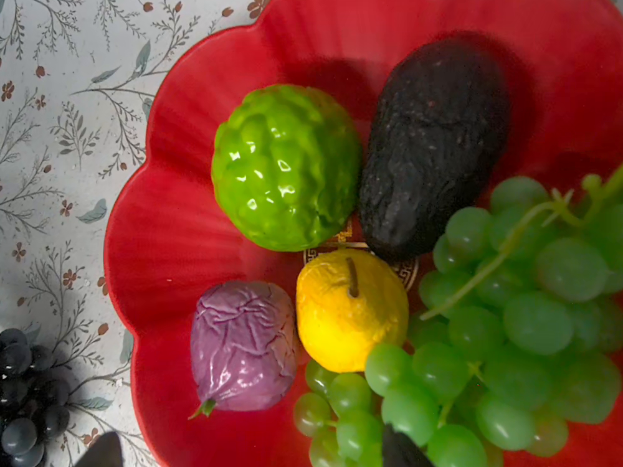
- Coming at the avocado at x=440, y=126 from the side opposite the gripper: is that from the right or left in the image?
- right
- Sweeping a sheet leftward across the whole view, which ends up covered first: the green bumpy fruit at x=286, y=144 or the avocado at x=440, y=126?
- the avocado
